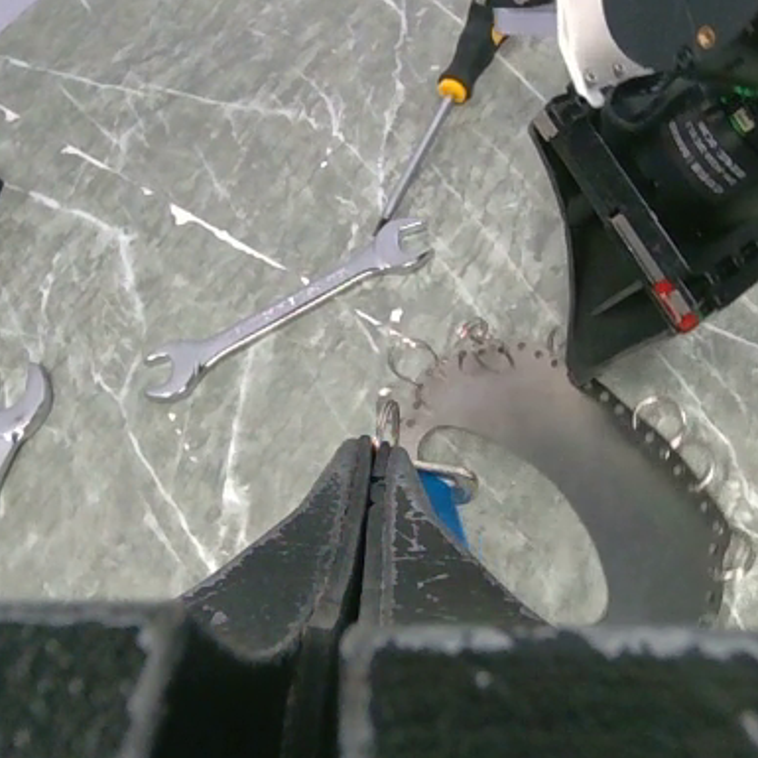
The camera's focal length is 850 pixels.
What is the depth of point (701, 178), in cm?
28.2
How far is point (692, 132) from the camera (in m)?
0.28
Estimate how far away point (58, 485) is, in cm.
44.1
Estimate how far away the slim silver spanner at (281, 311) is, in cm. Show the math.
True size ~ 14.2 cm
Edges: (172, 371), (405, 243)
Size in pixels = sqrt((405 - 172)**2 + (371 - 243)**2) = 266 px
Distance from the camera = focal length * true size / size in pixels = 850 * 14.2 / 266 = 45.4 cm
